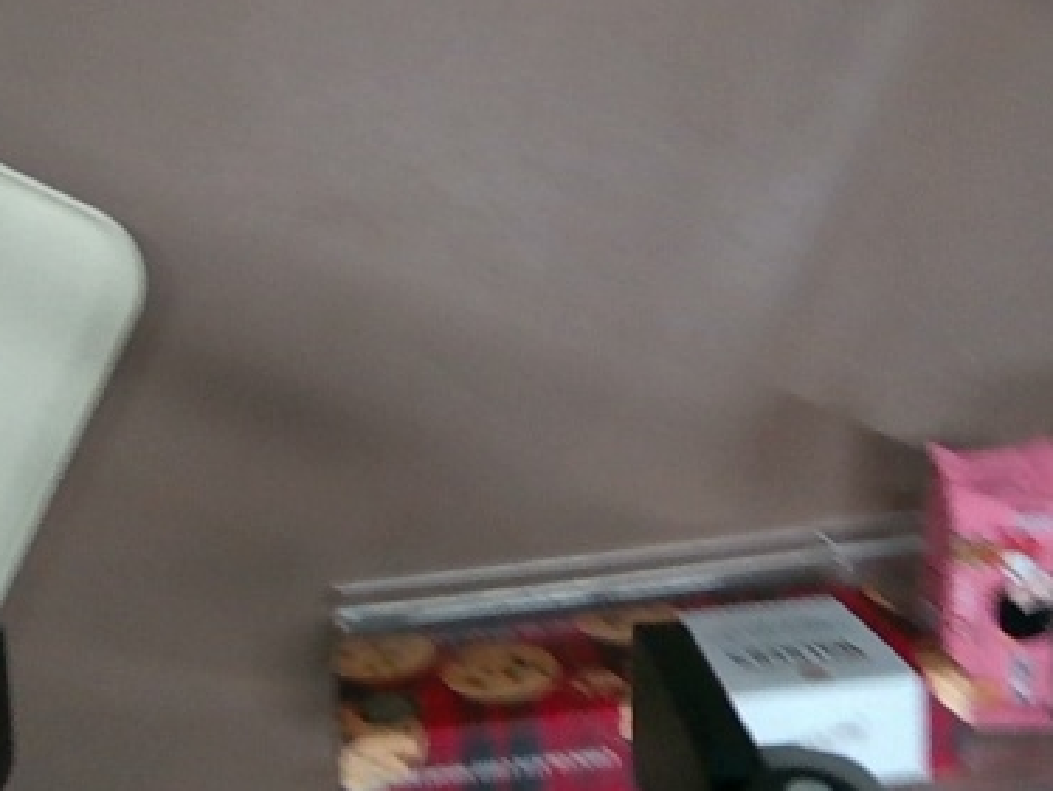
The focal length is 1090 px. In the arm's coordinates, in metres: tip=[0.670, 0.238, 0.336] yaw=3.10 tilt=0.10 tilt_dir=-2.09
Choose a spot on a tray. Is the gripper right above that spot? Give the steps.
Tray: pixel (23, 347)
Going straight down, the gripper lands at: (348, 349)
Gap right in the picture ≈ -0.145 m
Gap up in the picture ≈ 0.006 m
Picture right, in the arm's axes = (cos(yaw), sin(yaw)) = (cos(3.10), sin(3.10)) = (-0.999, 0.042)
Picture up, in the arm's axes = (-sin(yaw), cos(yaw)) = (-0.042, -0.999)
Move = gap right * picture right + gap up * picture up = -0.145 * (-0.999, 0.042) + 0.006 * (-0.042, -0.999) = (0.145, -0.012) m
Target = tip + move = (0.670, 0.238) + (0.145, -0.012) = (0.815, 0.226) m
Length of the move = sqrt(0.145^2 + (-0.012)^2) = 0.145 m
Lined up (within 0.02 m)? 0.145 >= 0.02, so no
